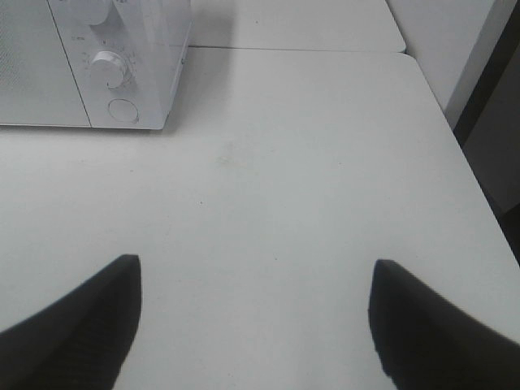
**Question:** The round door button seen at (123, 111) right of the gripper?
**Answer:** No.

**Question:** The round control seen at (109, 68) right of the gripper?
**Answer:** No.

**Question:** If the end effector travels 20 cm straight along where it's pointed, does it stop short of the round control seen at (109, 68)?
**Answer:** Yes.

**Question:** How far is it, along the gripper's heading, from the fingertips to the round door button seen at (123, 111)? Use a full sentence.
**Answer:** In the gripper's forward direction, the gap from the tips to the round door button seen at (123, 111) measures 40.1 cm.

